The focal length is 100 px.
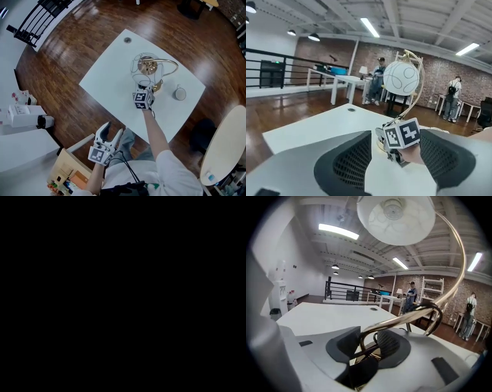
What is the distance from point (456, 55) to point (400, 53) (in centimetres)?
267.8

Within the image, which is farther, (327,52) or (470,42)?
(327,52)

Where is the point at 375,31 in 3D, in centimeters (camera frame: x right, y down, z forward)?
(11.8, -226.7, 286.1)

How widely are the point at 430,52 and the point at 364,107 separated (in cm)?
363.5

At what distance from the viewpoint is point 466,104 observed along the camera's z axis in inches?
125.05

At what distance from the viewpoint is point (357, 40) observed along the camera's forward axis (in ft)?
14.963

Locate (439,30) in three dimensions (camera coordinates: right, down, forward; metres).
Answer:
(2.288, -2.300, 2.192)

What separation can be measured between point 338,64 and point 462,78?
641.5 cm

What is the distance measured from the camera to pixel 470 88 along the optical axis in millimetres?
2924

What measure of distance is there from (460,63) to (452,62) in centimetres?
41.7

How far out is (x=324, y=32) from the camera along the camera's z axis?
17.107ft

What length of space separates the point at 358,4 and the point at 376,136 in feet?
11.850

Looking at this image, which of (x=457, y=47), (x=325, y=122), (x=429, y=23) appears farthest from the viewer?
(x=457, y=47)

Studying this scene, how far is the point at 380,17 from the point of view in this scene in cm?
277.2

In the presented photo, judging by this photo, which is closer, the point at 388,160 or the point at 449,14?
the point at 388,160

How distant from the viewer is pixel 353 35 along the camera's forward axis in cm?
465.1

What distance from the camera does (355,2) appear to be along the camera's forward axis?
224.6cm

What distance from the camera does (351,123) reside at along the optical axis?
0.563m

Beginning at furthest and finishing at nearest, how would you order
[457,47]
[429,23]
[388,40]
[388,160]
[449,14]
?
1. [388,40]
2. [457,47]
3. [429,23]
4. [449,14]
5. [388,160]

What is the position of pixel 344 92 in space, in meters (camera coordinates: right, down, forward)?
(-1.022, -0.224, 4.117)

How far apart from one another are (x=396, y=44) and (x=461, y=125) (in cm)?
432.5

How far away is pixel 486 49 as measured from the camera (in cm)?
143.7

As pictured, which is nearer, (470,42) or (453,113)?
(470,42)
